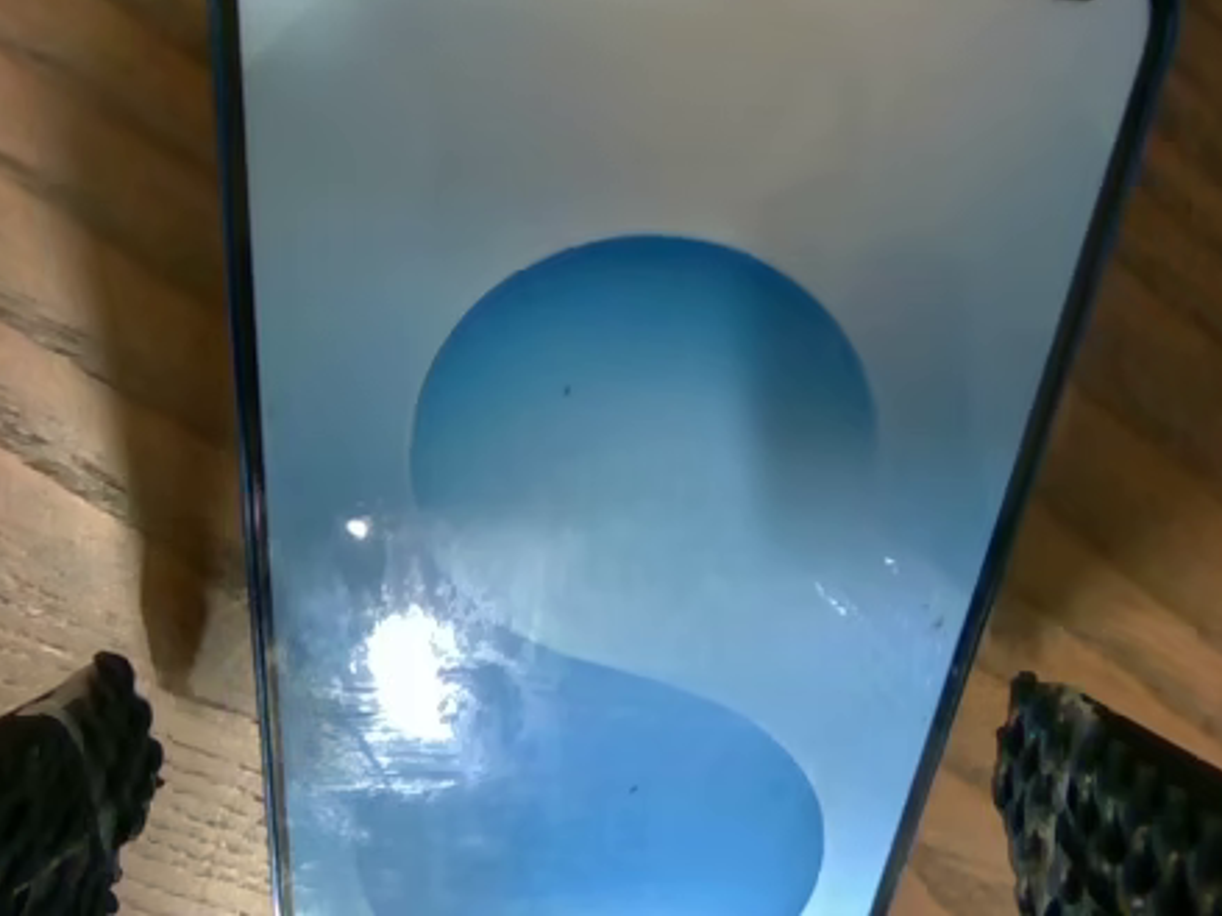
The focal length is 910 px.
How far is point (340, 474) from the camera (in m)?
0.084
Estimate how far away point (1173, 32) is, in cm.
7.9
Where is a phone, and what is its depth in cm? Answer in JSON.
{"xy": [675, 174], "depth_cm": 7.2}
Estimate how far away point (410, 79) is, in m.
0.069
